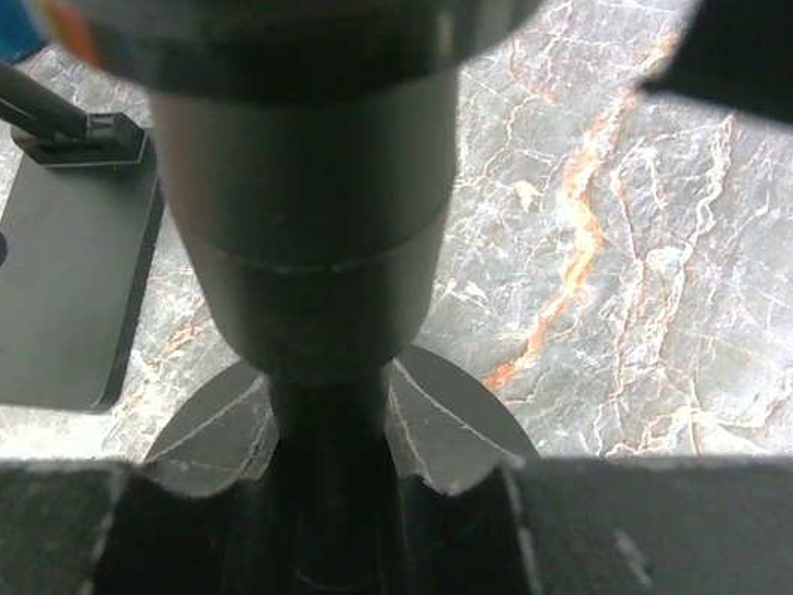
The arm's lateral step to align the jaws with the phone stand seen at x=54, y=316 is 10.6 cm left.
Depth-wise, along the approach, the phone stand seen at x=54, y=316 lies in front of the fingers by 4.8 cm.
